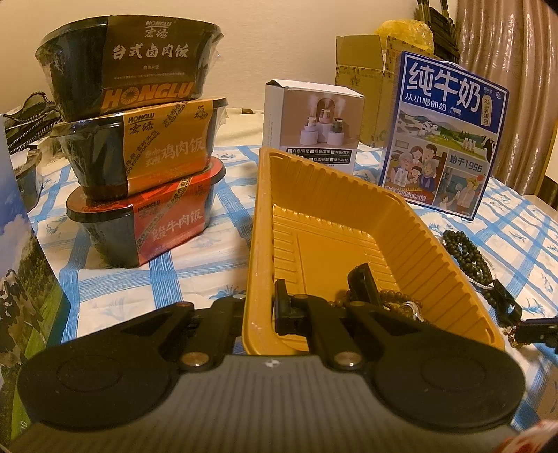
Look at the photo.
Q1. please estimate depth for the surface at (401, 291)
Use cm. Answer in a sentence.
A1. The photo places the surface at (401, 291) at a depth of 25.8 cm.

Q2. Is the surface at (398, 160) more in the foreground than the surface at (405, 397)?
A2. No.

Q3. What is the direct line distance between the surface at (78, 297) and the surface at (401, 291) (cm)? Answer in a sentence.
A3. The actual distance between the surface at (78, 297) and the surface at (401, 291) is close to 35.2 cm.

Q4. The surface at (249, 146) or the surface at (134, 187), which one's closer? Answer in a sentence.
A4. Between the surface at (249, 146) and the surface at (134, 187), the nearer to the camera turns out to be the surface at (134, 187).

Q5. From the camera, how far is the surface at (78, 297) (cm)? Tell me briefly.
A5. The camera depth at the surface at (78, 297) is 21.0 cm.

Q6. Quick one: depth of the surface at (151, 218) (cm)? Answer in a sentence.
A6. The distance from the camera to the surface at (151, 218) is 24.9 cm.

Q7. how far the surface at (151, 218) from the surface at (405, 397)
Use cm. Answer in a sentence.
A7. As the crow flies, the surface at (151, 218) to the surface at (405, 397) is 26.1 cm.

